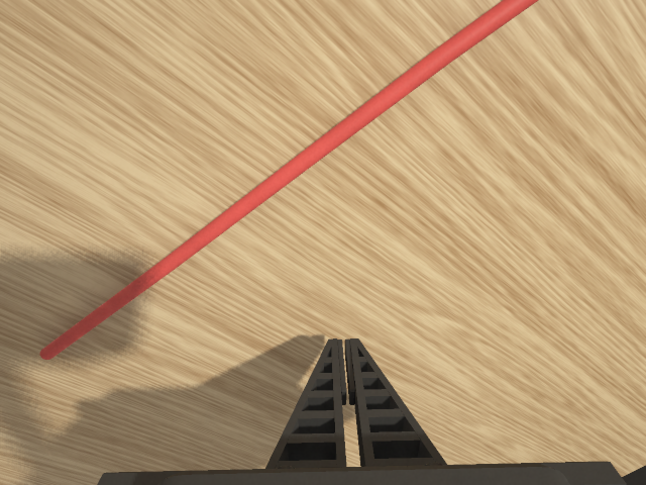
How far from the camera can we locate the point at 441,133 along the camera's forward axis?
112mm

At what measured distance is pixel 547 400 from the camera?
179 mm

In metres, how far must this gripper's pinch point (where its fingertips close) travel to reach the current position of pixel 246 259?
0.051

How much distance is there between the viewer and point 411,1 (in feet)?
0.311

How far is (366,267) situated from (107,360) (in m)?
0.126

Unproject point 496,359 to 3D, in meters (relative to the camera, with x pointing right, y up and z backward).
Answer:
(0.084, -0.057, -0.163)

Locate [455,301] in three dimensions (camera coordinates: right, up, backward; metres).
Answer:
(0.058, -0.026, -0.146)

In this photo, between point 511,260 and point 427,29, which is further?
point 511,260

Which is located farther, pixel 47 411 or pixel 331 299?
pixel 47 411

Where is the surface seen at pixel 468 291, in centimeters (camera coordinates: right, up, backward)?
(6.2, -2.1, -14.3)

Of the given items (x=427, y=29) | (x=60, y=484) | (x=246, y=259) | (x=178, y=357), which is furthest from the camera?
(x=60, y=484)

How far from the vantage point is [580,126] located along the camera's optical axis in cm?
11.3

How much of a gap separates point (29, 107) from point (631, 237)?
8.63 inches

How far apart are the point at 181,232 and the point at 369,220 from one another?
0.232 ft

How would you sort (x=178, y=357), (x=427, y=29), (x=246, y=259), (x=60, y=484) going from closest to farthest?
(x=427, y=29) < (x=246, y=259) < (x=178, y=357) < (x=60, y=484)

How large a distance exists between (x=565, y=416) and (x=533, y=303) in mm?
90

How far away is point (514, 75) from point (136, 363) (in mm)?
189

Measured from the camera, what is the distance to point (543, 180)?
0.121 metres

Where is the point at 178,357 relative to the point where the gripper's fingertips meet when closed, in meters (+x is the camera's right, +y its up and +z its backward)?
(-0.075, -0.012, -0.022)

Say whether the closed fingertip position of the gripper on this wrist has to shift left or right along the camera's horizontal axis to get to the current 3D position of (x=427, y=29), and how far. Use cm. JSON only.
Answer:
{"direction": "right", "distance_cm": 2.2}

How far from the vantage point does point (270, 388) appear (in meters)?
0.167

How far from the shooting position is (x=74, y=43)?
97 mm

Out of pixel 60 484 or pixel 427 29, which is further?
pixel 60 484

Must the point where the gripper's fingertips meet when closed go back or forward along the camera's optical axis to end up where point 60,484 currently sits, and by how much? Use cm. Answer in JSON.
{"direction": "forward", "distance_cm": 6.6}

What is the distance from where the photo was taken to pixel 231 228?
12.6 cm

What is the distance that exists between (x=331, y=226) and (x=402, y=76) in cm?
5.5

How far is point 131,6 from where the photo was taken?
0.093 metres
